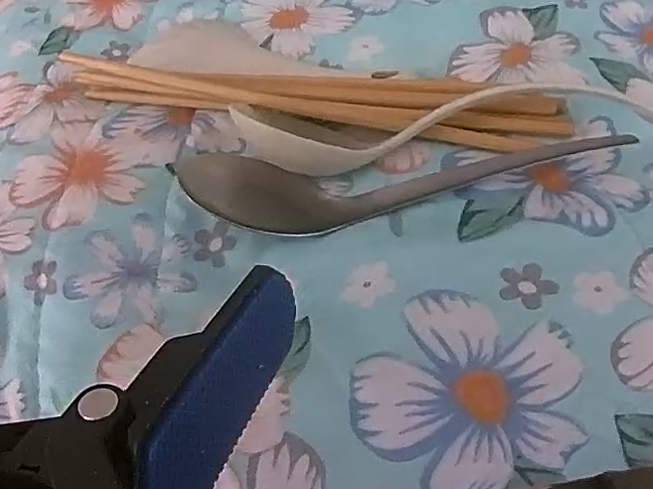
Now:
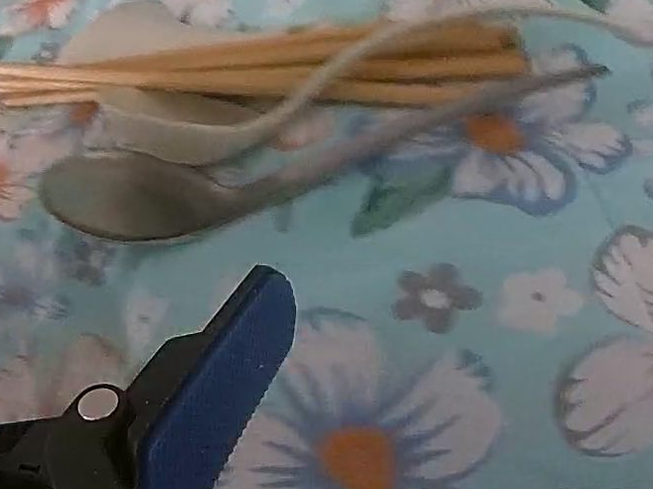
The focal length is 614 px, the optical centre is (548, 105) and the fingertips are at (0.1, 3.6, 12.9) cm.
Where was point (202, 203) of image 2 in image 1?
[316, 207]
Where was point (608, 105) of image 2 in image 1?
[630, 165]
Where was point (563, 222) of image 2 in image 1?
[609, 241]
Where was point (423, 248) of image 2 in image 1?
[514, 253]
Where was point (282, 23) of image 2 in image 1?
[364, 66]
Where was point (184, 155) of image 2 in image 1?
[303, 167]
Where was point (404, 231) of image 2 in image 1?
[498, 240]
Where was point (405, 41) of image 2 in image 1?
[487, 101]
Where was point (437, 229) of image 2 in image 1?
[522, 240]
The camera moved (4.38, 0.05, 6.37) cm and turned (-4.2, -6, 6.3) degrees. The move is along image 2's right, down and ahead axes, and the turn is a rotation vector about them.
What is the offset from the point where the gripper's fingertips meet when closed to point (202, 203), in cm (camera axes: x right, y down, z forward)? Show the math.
In image 1: (316, 207)
Lens distortion: too large to triangulate
Depth ≈ 15.3 cm
Right of the camera ≈ -9.9 cm
Down from the camera ≈ 2.8 cm
From the fingertips = (right, down, depth) - fingertips = (-9.9, 2.8, 15.3) - (0.1, 3.6, 12.9) = (-10.0, -0.8, 2.4) cm
Between the fingers? no
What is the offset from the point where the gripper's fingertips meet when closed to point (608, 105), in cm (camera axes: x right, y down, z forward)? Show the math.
In image 1: (630, 165)
Lens distortion: small
Corrected for the turn = (630, 165) rotated by (4.2, 6, -6.3) degrees = (700, 108)
Disparity in x = 700 - 608 = 92 px
Pixels from centre = 700 - 548 = 152 px
Depth = (focal length × move right - pixels from centre × move ahead) / disparity = (614 × 4.38 - 152 × 6.37) / 92 = (2689.32 - 968.24) / 92 = 1721.08 / 92 = 18.7 cm
Right of the camera = (x - centre x) × depth / focal length = (608 - 548) × 18.7 / 614 = 1.8 cm
Down from the camera = (y - centre y) × depth / focal length = (105 - 105) × 18.7 / 614 = 0.0 cm
From the fingertips = (right, down, depth) - fingertips = (1.8, 0.0, 18.7) - (0.1, 3.6, 12.9) = (1.7, -3.6, 5.8) cm
Between the fingers? no
